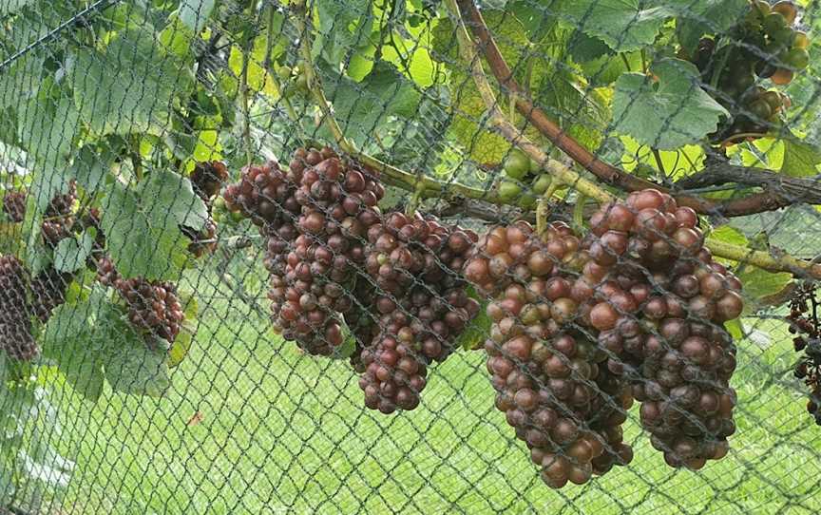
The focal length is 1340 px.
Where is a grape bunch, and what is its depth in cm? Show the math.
Location: (665, 322)
Edge pixels: (631, 195), (703, 465)
Span in the image = √((703 - 631)² + (465 - 195)²) = 279 px
Actual span ≈ 16.8 cm
Distance from the camera = focal length · actual span / span in the image = 1340 · 16.8 / 279 = 80.7 cm
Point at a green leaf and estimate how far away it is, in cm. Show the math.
Location: (127, 85)
Edge pixels: (74, 96), (186, 72)
Span in the image = √((186 - 74)² + (96 - 72)²) = 115 px
Actual span ≈ 11.0 cm
Distance from the camera = focal length · actual span / span in the image = 1340 · 11.0 / 115 = 128.2 cm
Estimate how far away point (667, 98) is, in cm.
86.6
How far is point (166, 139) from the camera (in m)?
1.35
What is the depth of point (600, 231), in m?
0.83
